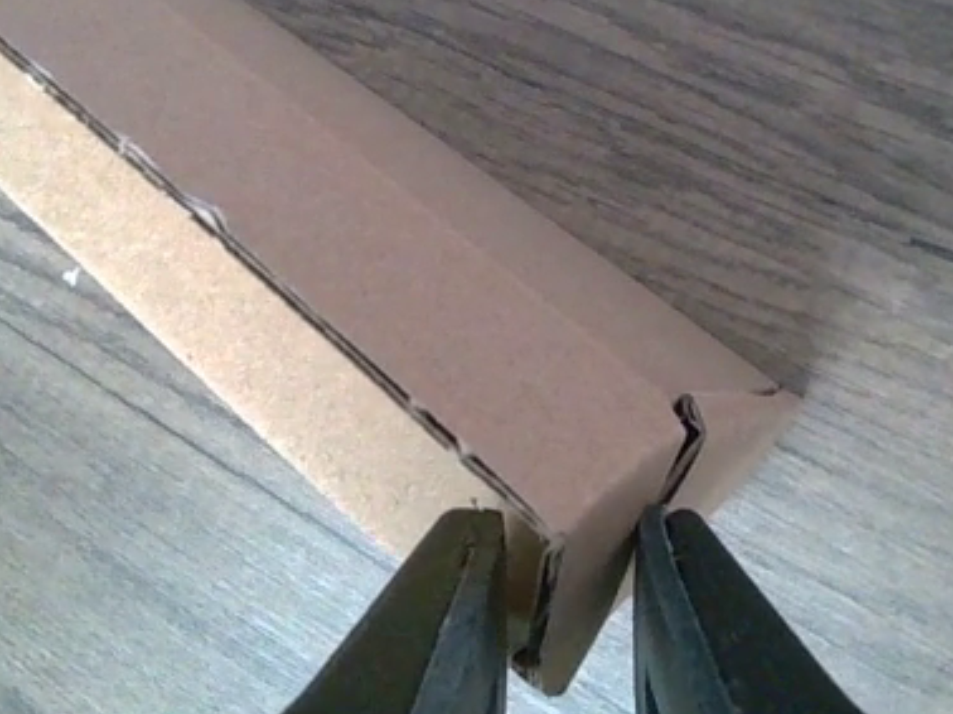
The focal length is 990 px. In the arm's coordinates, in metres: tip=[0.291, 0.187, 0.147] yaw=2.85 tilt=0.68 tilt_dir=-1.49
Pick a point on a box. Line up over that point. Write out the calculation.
Box: at (414, 336)
Spot straight below the gripper: (568, 567)
Gap right in the picture ≈ -0.015 m
Gap up in the picture ≈ 0.023 m
Picture right, in the arm's axes = (cos(yaw), sin(yaw)) = (cos(2.85), sin(2.85)) = (-0.958, 0.287)
Picture up, in the arm's axes = (-sin(yaw), cos(yaw)) = (-0.287, -0.958)
Move = gap right · picture right + gap up · picture up = -0.015 · (-0.958, 0.287) + 0.023 · (-0.287, -0.958) = (0.008, -0.026) m
Target = tip + move = (0.291, 0.187) + (0.008, -0.026) = (0.299, 0.161) m
Length of the move = √(0.008² + (-0.026)²) = 0.027 m
Lined up before the move (within 0.02 m)? 0.027 ≥ 0.02, so no
